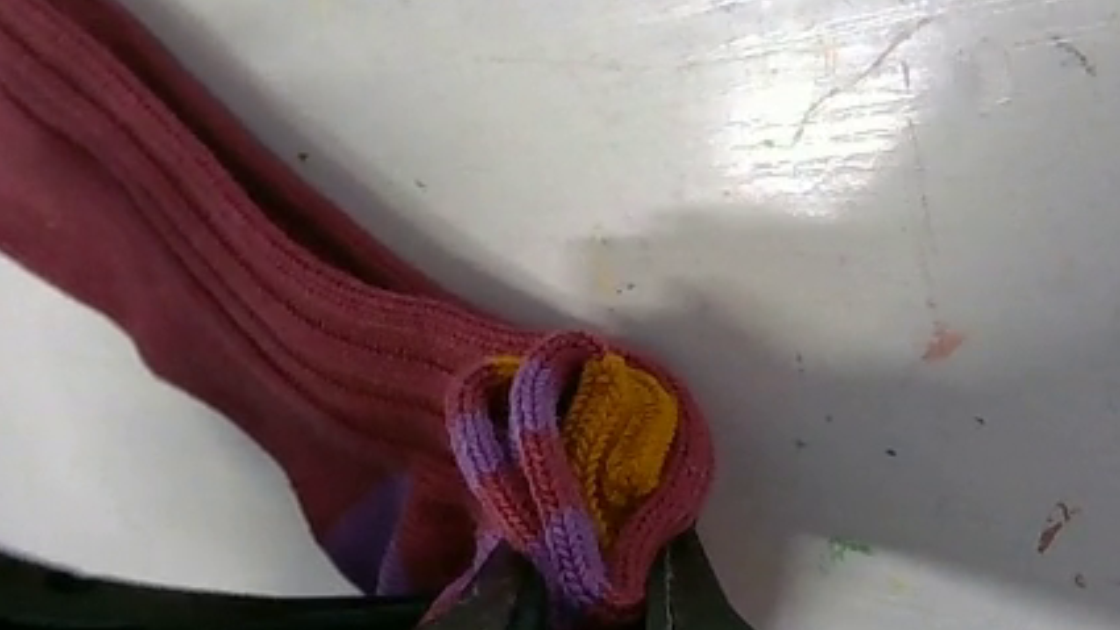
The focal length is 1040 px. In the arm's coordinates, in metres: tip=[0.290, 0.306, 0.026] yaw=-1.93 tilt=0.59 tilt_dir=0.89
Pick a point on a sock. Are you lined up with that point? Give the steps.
Sock: at (77, 90)
Going straight down, the gripper lands at: (667, 473)
Gap right in the picture ≈ -0.101 m
Gap up in the picture ≈ 0.044 m
Picture right, in the arm's axes = (cos(yaw), sin(yaw)) = (cos(-1.93), sin(-1.93)) = (-0.352, -0.936)
Picture up, in the arm's axes = (-sin(yaw), cos(yaw)) = (0.936, -0.352)
Move = gap right × picture right + gap up × picture up = -0.101 × (-0.352, -0.936) + 0.044 × (0.936, -0.352) = (0.077, 0.079) m
Target = tip + move = (0.290, 0.306) + (0.077, 0.079) = (0.367, 0.385) m
Distance to move = √(0.077² + 0.079²) = 0.110 m
Lined up (within 0.02 m)? 0.110 ≥ 0.02, so no
